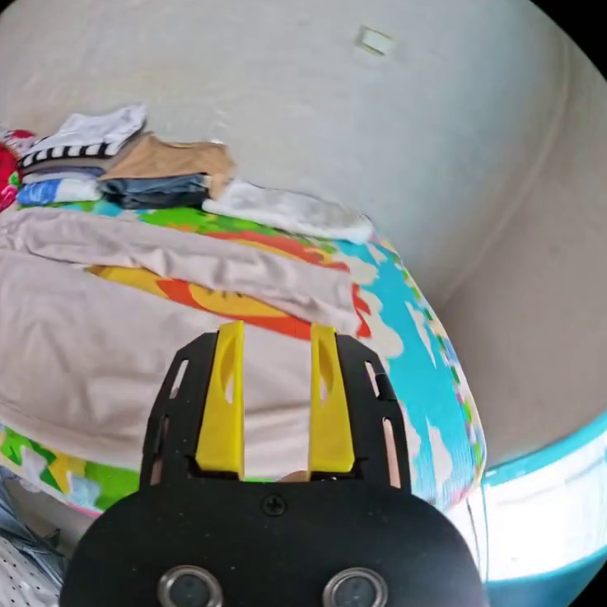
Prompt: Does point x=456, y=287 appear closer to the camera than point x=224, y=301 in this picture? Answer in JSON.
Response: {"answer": false}

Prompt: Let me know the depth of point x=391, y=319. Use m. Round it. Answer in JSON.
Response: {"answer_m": 0.63}

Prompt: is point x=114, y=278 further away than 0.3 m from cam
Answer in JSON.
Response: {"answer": true}

